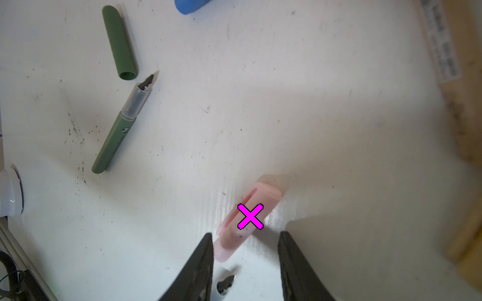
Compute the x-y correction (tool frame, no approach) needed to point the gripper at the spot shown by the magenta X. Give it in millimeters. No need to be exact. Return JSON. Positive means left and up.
{"left_mm": -3, "up_mm": 12}
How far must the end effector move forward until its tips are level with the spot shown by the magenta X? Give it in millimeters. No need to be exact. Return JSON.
{"answer_mm": 6}
